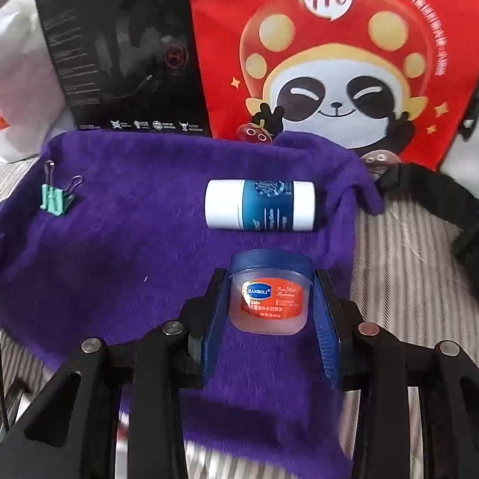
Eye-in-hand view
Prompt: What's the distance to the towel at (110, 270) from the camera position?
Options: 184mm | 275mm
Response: 184mm

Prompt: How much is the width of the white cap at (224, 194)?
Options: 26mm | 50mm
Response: 26mm

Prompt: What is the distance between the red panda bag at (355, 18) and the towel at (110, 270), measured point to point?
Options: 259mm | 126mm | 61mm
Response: 259mm

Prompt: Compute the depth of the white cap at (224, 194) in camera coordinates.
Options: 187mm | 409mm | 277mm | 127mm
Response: 187mm

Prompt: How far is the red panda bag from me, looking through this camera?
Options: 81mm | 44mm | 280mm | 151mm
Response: 151mm

